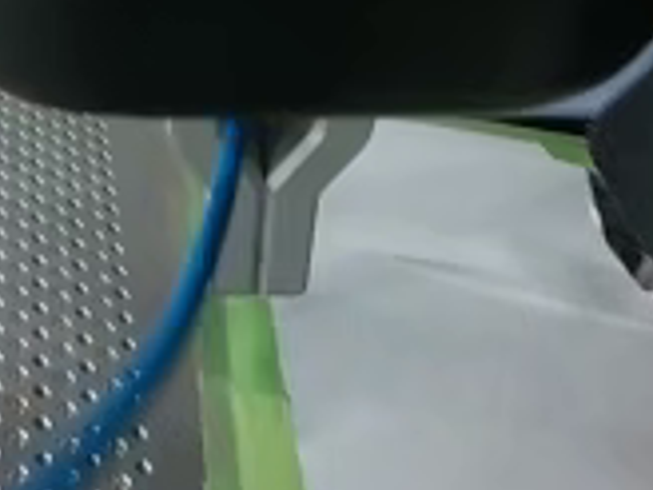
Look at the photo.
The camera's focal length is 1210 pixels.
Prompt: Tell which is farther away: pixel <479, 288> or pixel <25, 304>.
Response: pixel <479, 288>

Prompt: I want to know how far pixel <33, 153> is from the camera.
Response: 66.6 cm

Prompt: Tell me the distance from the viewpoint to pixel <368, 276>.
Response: 66.4 cm

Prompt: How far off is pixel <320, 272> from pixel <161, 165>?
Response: 12.2 cm

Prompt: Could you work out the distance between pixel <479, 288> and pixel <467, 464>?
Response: 16.6 cm

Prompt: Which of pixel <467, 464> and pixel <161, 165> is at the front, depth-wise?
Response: pixel <467, 464>

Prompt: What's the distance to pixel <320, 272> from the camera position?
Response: 64.9 cm

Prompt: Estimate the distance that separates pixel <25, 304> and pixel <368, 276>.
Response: 20.1 cm

